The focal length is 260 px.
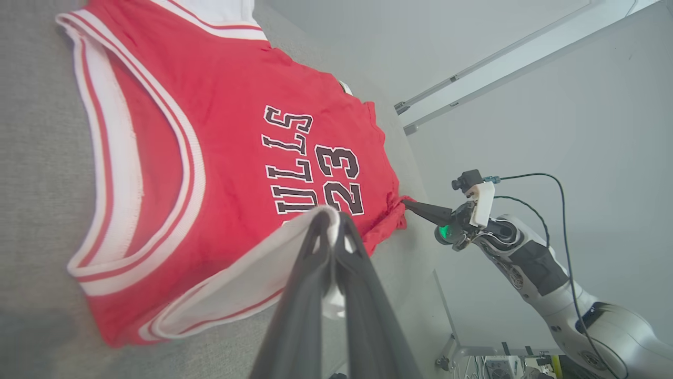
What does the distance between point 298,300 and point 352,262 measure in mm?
20

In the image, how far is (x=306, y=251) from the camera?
84 mm

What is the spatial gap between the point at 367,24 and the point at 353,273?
926mm

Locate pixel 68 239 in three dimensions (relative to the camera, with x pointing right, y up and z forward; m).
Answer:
(-0.143, -0.019, 0.131)

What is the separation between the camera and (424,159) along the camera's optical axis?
46.85 inches

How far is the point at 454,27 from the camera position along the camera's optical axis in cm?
89.0

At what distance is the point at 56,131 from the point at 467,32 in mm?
1168

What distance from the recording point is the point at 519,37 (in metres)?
0.925

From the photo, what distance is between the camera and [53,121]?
0.138m

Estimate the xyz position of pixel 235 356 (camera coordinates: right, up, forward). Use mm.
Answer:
(-74, -112, 186)

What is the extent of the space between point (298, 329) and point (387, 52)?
1060 mm

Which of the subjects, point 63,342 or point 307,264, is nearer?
point 307,264

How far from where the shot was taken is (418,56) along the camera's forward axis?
973 millimetres

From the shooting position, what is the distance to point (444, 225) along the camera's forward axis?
1.333 ft

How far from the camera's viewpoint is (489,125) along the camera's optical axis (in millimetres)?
1026

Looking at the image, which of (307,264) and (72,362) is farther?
(72,362)

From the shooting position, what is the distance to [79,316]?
0.418ft

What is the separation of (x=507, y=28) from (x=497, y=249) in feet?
3.133

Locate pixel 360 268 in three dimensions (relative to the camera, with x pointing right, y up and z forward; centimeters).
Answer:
(0.7, -1.9, 7.6)

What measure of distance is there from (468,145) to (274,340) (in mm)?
1195
